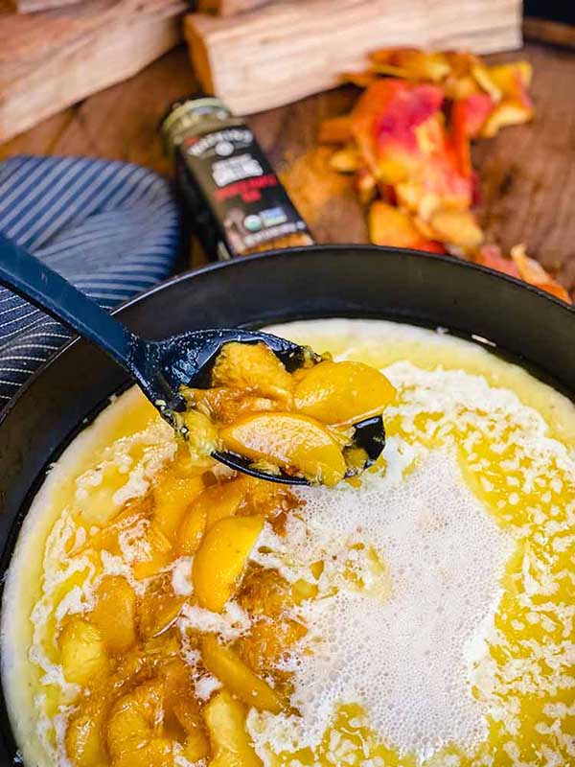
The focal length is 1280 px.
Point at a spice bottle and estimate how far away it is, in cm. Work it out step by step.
Position in the image: (229, 182)
Opposite edges: (177, 102), (271, 247)
Size in pixels = √((271 − 177)² + (247 − 102)²) = 173 px
Actual size ≈ 9.8 cm
Depth = focal length × actual size / size in pixels = 1280 × 9.8 / 173 = 72.5 cm
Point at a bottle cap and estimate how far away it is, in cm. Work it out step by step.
Position in the image: (189, 117)
Opposite edges: (161, 134), (219, 99)
Size in pixels = √((219 − 161)² + (134 − 99)²) = 68 px
Actual size ≈ 4.0 cm
Depth = focal length × actual size / size in pixels = 1280 × 4.0 / 68 = 75.3 cm
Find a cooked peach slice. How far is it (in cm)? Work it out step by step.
Position in the image: (287, 444)
Opposite edges: (222, 429), (344, 462)
Size in pixels = √((344 − 222)² + (462 − 429)²) = 126 px
Actual size ≈ 5.5 cm
Depth = focal length × actual size / size in pixels = 1280 × 5.5 / 126 = 55.9 cm
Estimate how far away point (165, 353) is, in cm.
56.7
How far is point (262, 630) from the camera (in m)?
0.553
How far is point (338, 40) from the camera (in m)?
0.815
